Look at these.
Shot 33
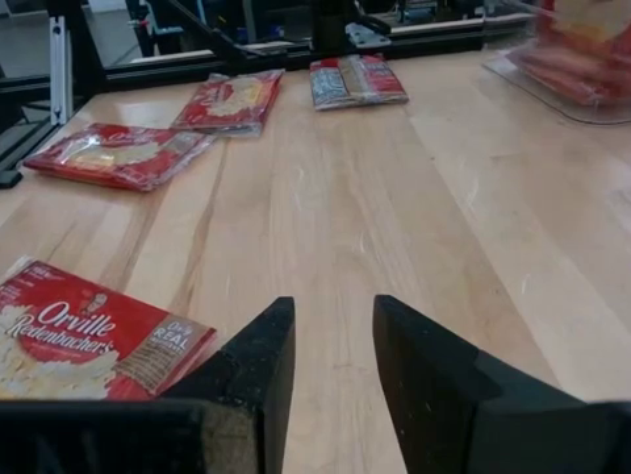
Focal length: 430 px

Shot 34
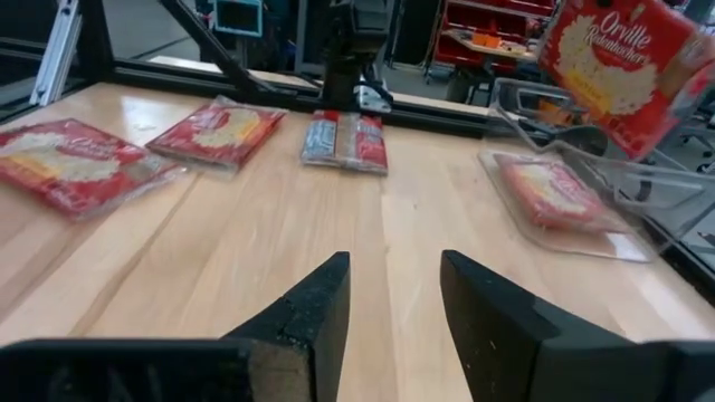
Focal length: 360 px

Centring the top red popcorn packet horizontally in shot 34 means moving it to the left.
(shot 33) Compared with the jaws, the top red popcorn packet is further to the left in the image.
